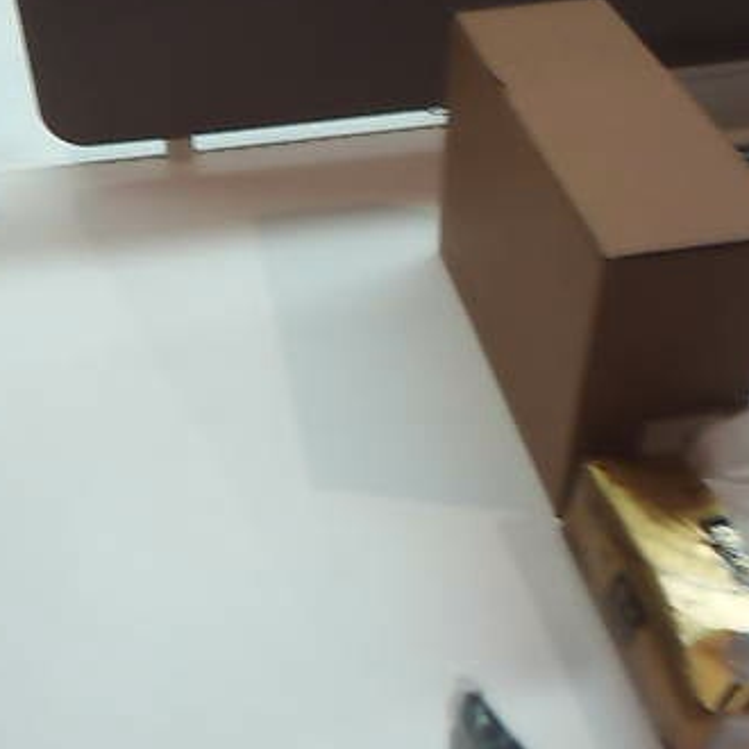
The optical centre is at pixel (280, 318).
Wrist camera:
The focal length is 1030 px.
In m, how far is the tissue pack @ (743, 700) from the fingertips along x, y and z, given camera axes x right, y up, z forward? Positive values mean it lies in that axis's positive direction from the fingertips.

(0.190, -0.112, 0.311)

